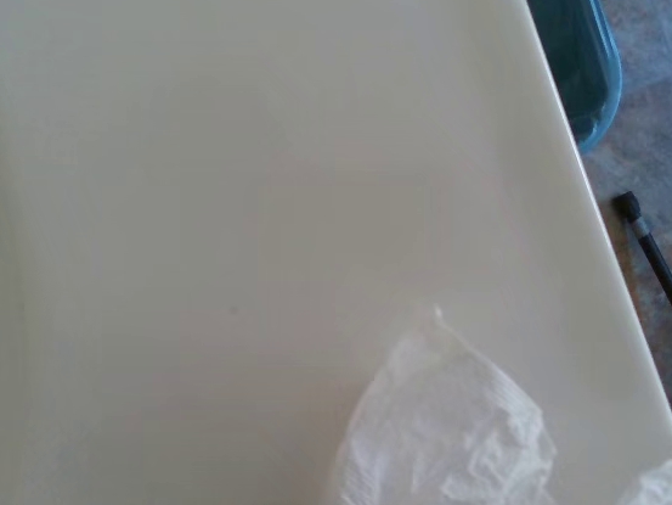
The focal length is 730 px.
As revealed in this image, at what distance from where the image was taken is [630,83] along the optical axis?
999 mm

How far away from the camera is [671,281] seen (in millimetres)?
991

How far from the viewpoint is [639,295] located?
3.360 feet

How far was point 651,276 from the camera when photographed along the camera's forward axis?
102.5 centimetres

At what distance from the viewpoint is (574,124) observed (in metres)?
0.632

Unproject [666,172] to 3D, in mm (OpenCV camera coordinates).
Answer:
(462, -112, 1020)

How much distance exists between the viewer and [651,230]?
1.023 m

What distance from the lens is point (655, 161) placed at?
3.332ft

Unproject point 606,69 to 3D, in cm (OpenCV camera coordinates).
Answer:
(22.8, -15.4, 61.4)

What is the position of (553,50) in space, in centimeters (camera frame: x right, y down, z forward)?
(19.9, -18.5, 66.8)

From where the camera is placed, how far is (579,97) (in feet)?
2.107

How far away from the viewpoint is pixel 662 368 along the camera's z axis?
104.1 centimetres
